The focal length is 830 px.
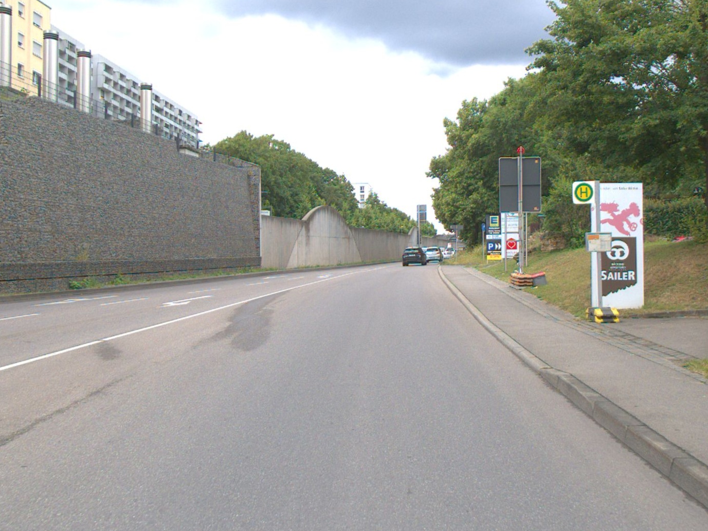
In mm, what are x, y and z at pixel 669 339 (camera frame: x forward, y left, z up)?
(11880, -4498, -1000)

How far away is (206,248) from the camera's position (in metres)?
41.6

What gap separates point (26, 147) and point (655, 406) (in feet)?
79.1

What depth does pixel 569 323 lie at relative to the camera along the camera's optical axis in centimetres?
1485

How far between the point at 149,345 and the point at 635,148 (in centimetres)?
1173

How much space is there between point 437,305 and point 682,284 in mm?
5681

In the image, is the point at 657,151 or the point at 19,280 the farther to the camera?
the point at 19,280

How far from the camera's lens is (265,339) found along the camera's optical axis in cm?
1365

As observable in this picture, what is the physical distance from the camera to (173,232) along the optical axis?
1481 inches

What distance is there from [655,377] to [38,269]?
21.8 meters

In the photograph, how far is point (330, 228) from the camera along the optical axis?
68077mm

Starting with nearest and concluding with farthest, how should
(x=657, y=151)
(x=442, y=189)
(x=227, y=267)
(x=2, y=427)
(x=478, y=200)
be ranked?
(x=2, y=427)
(x=657, y=151)
(x=227, y=267)
(x=478, y=200)
(x=442, y=189)

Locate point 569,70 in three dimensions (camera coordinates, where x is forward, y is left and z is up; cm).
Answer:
(1894, -493, 425)

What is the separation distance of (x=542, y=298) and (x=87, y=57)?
24874 millimetres

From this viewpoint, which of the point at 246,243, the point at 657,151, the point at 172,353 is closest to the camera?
the point at 172,353

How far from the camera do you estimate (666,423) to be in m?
6.56

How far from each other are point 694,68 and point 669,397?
13.4 metres

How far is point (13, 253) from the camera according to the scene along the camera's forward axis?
25.3 metres

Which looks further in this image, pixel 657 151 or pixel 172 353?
pixel 657 151

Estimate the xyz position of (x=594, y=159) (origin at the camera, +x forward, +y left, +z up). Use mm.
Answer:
(19969, -5775, 2440)

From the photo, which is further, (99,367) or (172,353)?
(172,353)

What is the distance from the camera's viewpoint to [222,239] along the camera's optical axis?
144 feet

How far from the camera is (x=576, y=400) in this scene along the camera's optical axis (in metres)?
8.25
